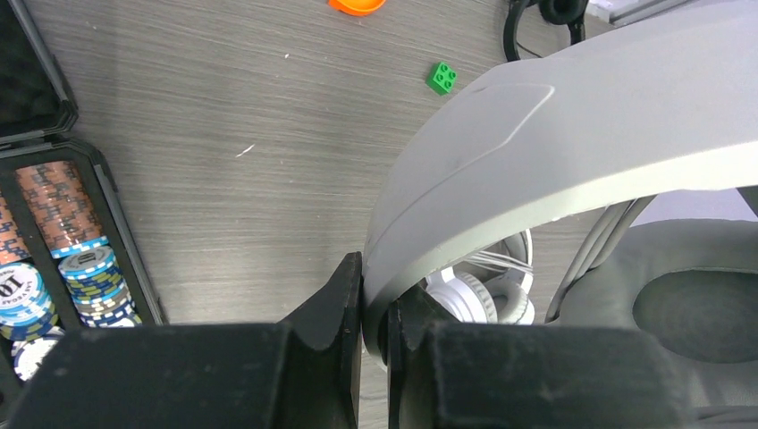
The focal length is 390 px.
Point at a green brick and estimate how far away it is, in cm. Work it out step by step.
Pixel: (441, 80)
Opposite edges: (431, 68), (451, 89)
Apparent size = sqrt((451 - 431)^2 + (89 - 68)^2) = 29 px
Actual size: about 4.0 cm
Depth = focal length * actual size / apparent size = 390 * 4.0 / 29 = 53.8 cm
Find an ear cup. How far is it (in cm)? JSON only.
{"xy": [467, 277], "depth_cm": 50.7}
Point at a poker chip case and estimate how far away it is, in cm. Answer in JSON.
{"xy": [62, 214], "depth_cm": 30.7}
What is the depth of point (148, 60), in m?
0.389
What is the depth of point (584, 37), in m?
0.650
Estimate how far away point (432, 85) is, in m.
0.544
